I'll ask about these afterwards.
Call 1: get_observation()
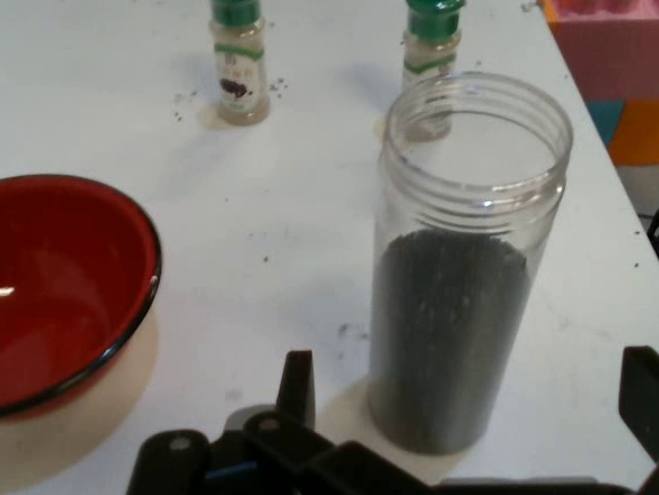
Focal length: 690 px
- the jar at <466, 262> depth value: 232 mm.
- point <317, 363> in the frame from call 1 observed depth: 381 mm.
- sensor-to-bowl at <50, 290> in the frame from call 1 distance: 414 mm.
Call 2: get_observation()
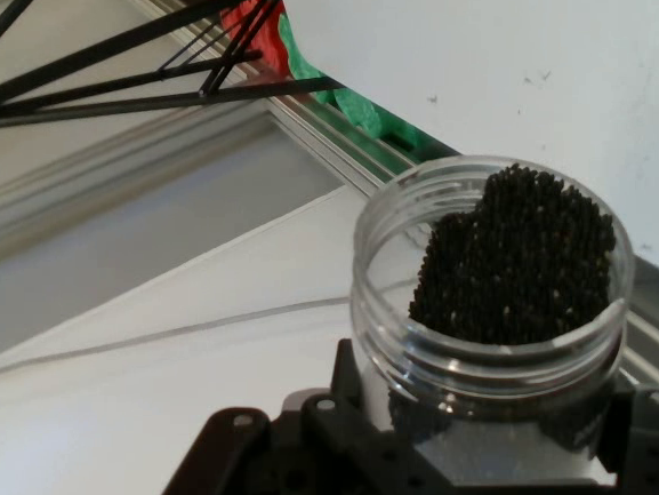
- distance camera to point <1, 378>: 793 mm.
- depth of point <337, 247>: 858 mm.
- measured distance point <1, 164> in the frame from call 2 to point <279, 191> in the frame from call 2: 481 mm.
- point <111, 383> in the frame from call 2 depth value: 757 mm.
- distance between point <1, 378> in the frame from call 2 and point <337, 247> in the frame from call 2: 415 mm.
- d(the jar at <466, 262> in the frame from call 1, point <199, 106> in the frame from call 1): 359 mm.
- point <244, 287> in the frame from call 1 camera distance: 419 mm.
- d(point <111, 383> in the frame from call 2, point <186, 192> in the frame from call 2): 361 mm.
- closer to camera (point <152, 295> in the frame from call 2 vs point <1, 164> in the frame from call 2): Point <152, 295> in the frame from call 2.
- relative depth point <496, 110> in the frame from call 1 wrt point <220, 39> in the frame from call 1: -228 mm.
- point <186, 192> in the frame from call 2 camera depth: 1034 mm.
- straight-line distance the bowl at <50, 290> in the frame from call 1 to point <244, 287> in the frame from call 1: 115 mm.
